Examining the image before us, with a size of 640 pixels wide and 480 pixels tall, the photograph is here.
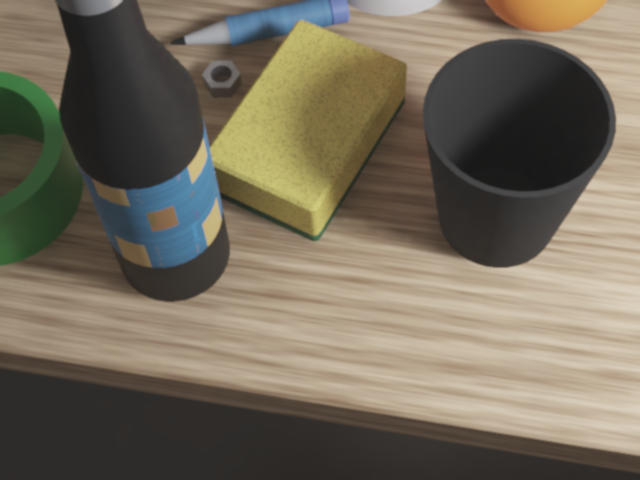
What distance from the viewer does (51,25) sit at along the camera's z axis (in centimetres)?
68.1

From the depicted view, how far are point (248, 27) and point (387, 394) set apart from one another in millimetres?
236

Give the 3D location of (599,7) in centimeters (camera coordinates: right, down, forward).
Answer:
(15.9, -13.2, 63.5)

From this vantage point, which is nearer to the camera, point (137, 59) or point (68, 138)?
point (137, 59)

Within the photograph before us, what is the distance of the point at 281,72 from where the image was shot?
614mm

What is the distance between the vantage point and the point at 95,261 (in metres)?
0.602

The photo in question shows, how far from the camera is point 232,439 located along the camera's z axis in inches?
59.19

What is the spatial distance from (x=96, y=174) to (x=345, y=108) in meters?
0.166

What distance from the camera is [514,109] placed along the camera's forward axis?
57.9cm

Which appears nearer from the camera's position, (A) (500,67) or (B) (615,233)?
(A) (500,67)

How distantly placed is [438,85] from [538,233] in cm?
8.9

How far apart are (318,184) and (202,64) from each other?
0.434ft

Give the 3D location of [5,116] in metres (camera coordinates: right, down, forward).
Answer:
(-0.176, -0.069, 0.627)

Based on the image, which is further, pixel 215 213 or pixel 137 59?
pixel 215 213

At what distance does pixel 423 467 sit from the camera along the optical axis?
147.7 cm

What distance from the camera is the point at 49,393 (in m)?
1.543

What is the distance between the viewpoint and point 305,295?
0.589 meters

